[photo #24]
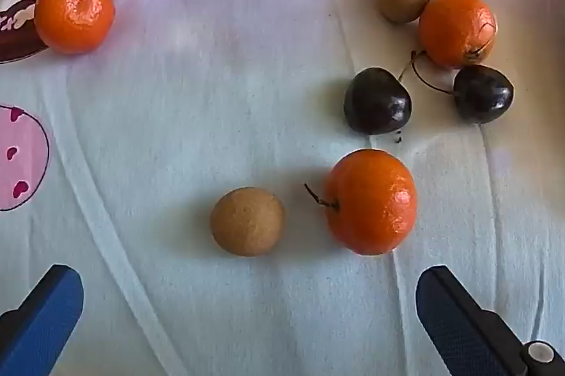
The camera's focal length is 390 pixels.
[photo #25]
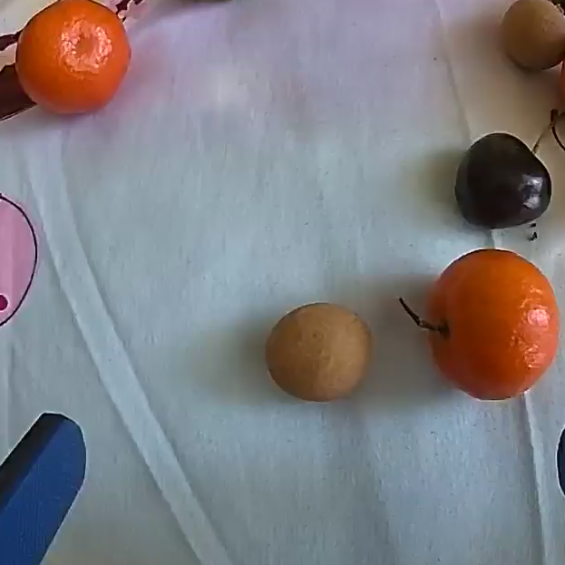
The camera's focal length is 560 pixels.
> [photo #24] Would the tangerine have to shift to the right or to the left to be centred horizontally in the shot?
Right.
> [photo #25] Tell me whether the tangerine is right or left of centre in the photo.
Left.
